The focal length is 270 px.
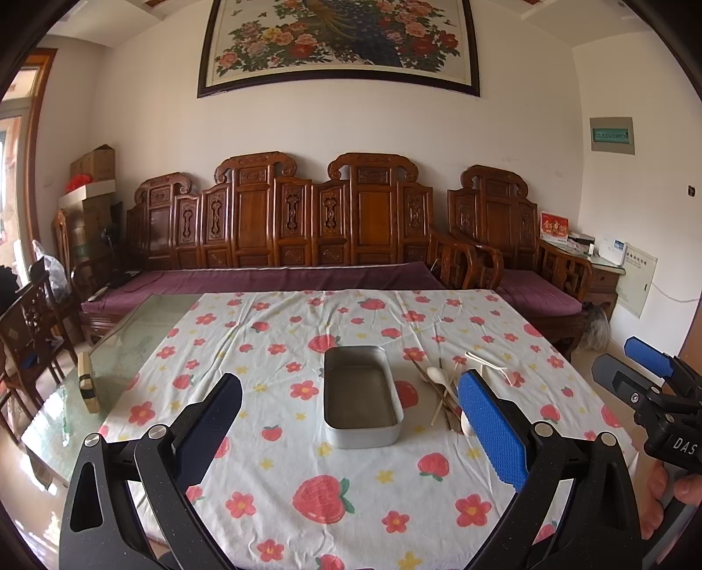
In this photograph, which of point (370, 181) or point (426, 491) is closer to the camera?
point (426, 491)

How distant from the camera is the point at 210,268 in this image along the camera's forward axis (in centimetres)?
146.9

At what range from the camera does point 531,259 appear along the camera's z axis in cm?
152.0

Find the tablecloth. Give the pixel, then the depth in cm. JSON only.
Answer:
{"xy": [334, 478], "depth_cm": 32.4}

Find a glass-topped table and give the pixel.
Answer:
(127, 351)

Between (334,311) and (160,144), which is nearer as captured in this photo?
(334,311)

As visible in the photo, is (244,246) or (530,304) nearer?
(530,304)

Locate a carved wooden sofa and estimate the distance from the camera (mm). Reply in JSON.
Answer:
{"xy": [307, 228], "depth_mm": 1474}

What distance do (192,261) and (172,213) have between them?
0.368 metres

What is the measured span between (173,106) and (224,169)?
70.9 cm

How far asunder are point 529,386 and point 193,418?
0.613m

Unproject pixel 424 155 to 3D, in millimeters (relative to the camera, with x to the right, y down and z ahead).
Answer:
(438, -855, 1410)

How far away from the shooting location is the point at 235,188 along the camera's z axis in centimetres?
140.9

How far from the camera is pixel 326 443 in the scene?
1.261 feet

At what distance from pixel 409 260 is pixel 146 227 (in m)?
1.774

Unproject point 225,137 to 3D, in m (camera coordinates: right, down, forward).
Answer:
(-0.769, -0.991, 1.316)

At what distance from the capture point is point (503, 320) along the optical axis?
0.736 meters

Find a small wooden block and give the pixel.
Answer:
(88, 384)

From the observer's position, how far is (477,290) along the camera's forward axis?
93.5 cm

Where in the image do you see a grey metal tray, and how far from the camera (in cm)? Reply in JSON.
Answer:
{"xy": [362, 434], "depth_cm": 35.6}

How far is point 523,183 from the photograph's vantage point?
55.57 inches

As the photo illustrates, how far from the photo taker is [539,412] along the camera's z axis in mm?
401
